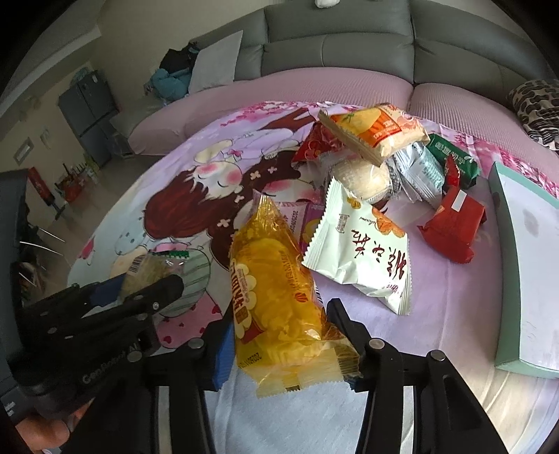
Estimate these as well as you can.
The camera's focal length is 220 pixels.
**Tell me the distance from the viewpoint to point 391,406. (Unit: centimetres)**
4.4 cm

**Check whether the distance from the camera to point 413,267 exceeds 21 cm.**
No

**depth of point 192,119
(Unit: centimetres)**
68.8 cm

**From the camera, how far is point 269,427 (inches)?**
4.0 in

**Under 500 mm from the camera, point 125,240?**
Yes

